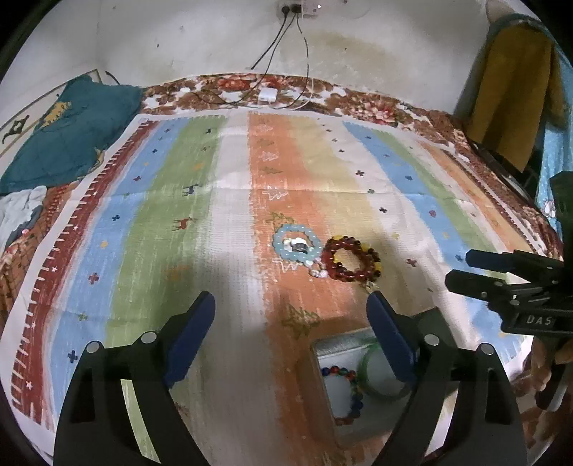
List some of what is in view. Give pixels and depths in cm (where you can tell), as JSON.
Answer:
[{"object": "multicolour bead bracelet", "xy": [349, 391]}, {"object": "yellow cloth", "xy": [516, 97]}, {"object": "teal cushion", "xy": [72, 133]}, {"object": "light blue bead bracelet", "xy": [296, 246]}, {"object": "red bead bracelet", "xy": [349, 258]}, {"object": "white charger", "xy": [268, 95], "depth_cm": 73.2}]

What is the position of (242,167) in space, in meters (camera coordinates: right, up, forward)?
(-0.092, 0.132, 0.400)

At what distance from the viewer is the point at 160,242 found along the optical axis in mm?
261

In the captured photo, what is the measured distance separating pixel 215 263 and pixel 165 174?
0.237m

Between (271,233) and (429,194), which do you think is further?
(429,194)

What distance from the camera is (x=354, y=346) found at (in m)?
0.195

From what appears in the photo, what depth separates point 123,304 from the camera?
0.192m

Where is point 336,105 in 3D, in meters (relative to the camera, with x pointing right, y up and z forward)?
(0.183, 0.528, 0.762)

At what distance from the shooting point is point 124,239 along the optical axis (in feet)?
0.828

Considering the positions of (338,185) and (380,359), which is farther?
(338,185)

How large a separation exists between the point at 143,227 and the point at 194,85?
2.614 feet

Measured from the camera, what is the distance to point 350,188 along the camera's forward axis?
0.408 m

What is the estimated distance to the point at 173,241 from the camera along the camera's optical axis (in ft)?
0.869

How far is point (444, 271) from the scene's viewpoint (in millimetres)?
293

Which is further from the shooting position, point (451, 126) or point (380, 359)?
point (451, 126)

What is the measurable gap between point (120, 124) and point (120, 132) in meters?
0.034

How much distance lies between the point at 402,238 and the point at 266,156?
314 mm

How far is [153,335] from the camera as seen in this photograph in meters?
0.068
